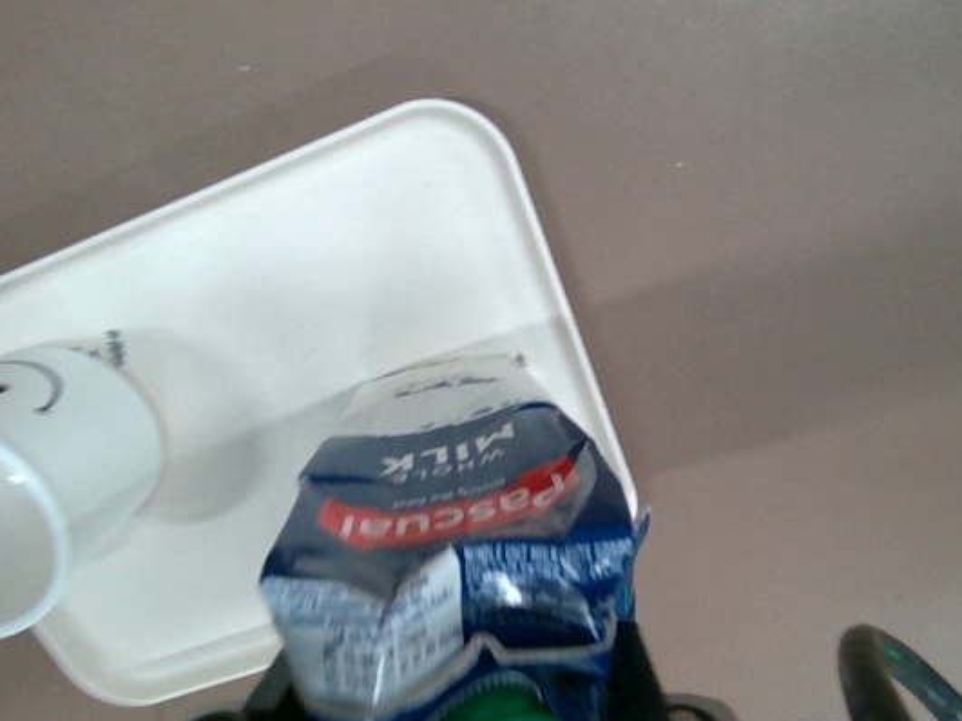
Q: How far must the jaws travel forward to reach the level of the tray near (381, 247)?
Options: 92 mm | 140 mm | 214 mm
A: 140 mm
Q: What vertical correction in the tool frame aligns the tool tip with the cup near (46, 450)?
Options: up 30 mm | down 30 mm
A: up 30 mm
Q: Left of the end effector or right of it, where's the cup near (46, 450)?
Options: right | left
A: left
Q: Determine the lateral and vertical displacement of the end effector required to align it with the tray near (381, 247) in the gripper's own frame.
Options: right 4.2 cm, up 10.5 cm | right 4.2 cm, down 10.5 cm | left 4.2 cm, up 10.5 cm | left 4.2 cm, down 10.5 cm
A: left 4.2 cm, up 10.5 cm
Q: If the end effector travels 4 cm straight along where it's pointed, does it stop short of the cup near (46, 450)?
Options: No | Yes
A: Yes
